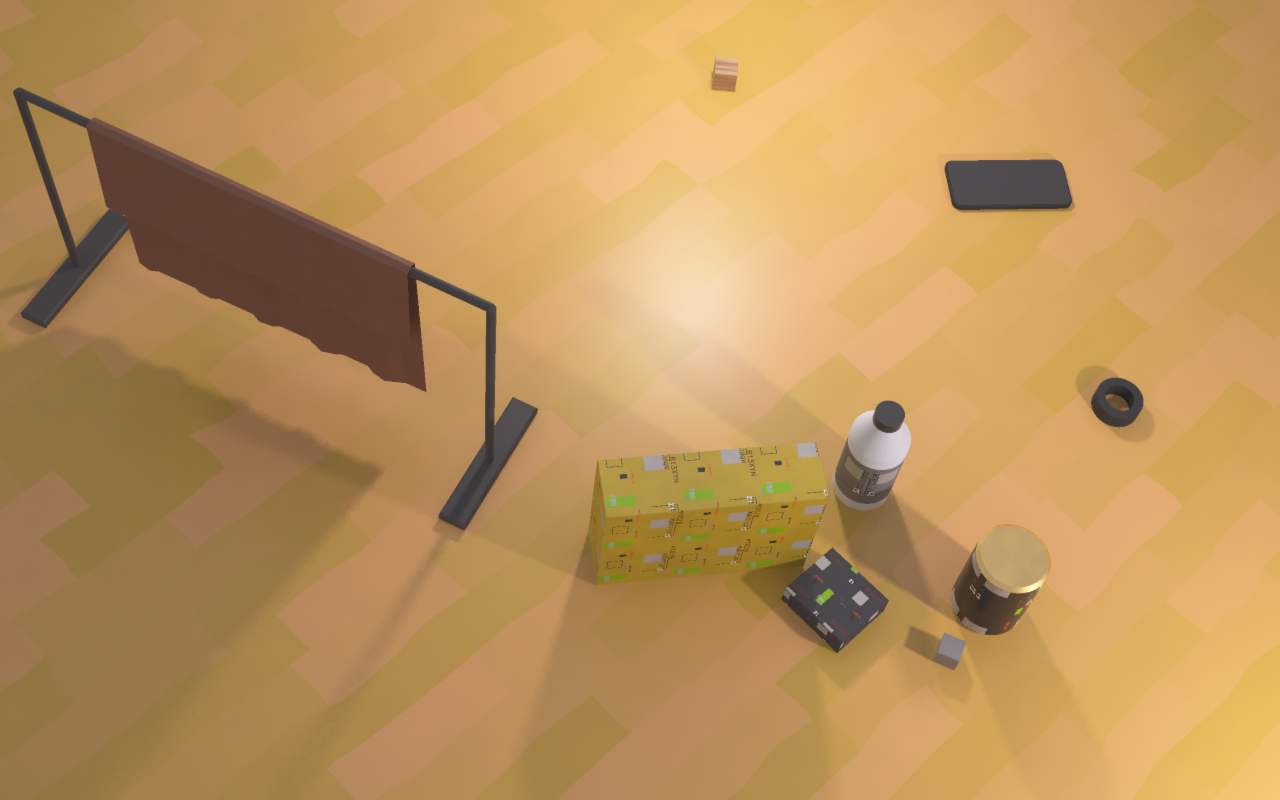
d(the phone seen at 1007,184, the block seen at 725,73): 0.36 m.
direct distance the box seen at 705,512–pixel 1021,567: 0.31 m.
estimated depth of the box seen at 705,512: 1.62 m.
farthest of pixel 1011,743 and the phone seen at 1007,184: The phone seen at 1007,184.
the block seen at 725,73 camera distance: 2.06 m.
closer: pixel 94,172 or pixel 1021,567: Pixel 1021,567.
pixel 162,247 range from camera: 1.76 m.
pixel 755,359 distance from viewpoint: 1.88 m.
